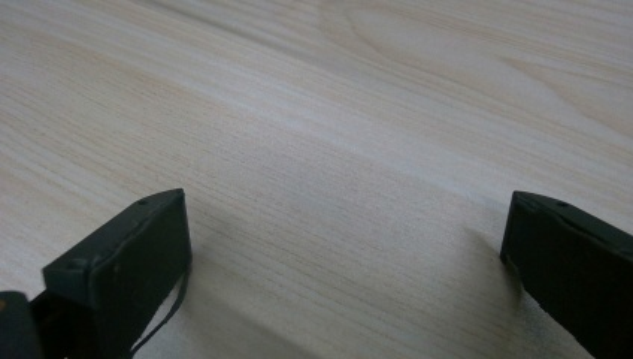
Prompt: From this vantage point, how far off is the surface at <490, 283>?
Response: 9.4 centimetres

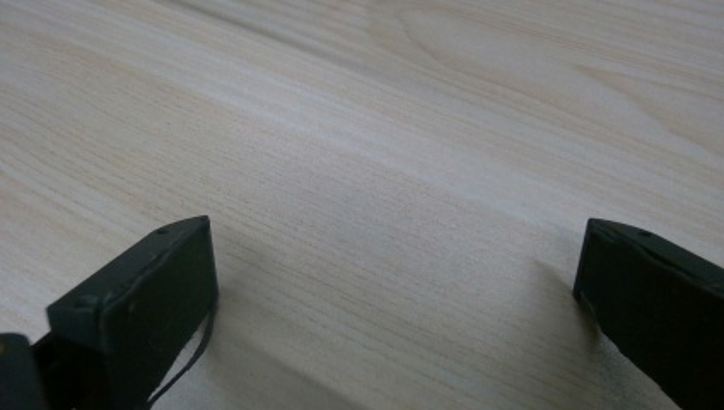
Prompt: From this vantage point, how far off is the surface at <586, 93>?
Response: 12.9 centimetres

